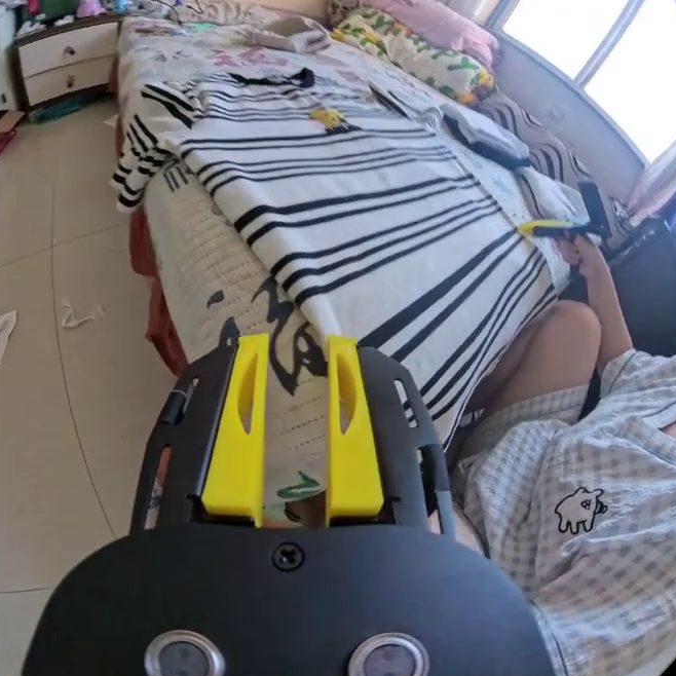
Camera distance of the striped t-shirt at (352, 209)? [m] approximately 0.316 m
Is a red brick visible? no
